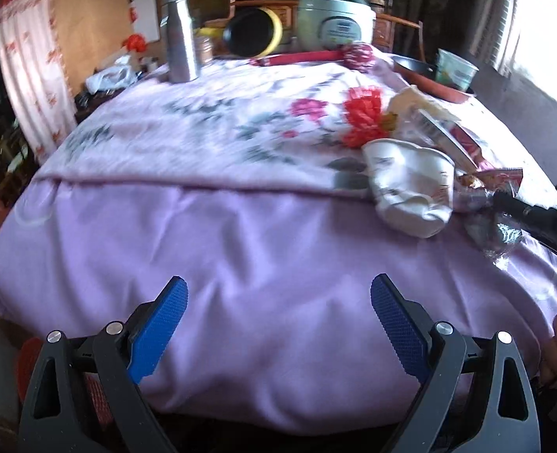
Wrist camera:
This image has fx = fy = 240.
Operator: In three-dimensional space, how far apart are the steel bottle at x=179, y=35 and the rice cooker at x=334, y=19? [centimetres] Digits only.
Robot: 35.8
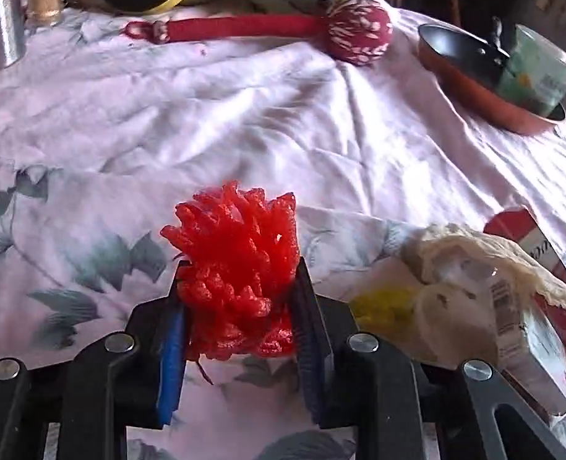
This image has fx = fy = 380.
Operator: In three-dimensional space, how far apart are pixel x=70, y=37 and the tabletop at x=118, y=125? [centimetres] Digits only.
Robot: 18.0
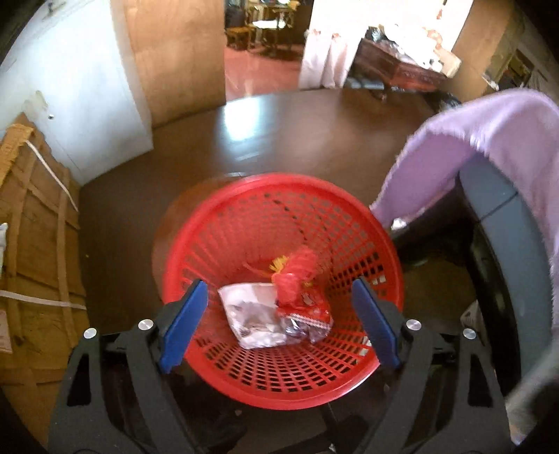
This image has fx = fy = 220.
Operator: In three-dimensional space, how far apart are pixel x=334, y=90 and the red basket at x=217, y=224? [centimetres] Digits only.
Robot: 166.3
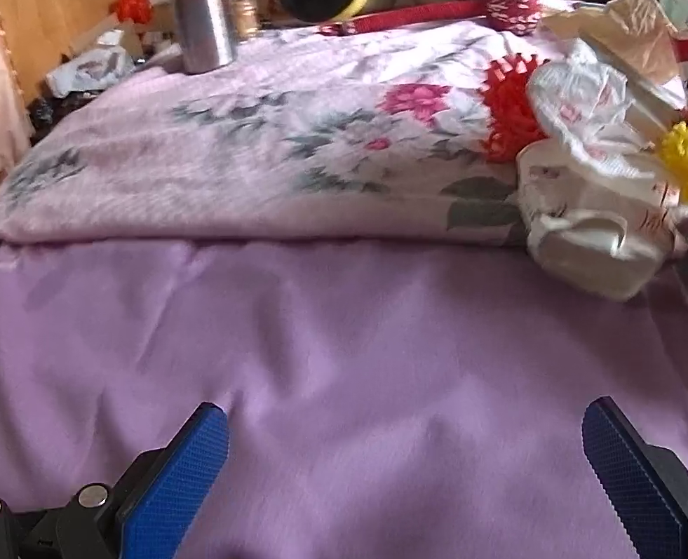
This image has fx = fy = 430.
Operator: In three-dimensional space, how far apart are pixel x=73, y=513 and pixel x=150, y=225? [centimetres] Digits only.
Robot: 19.7
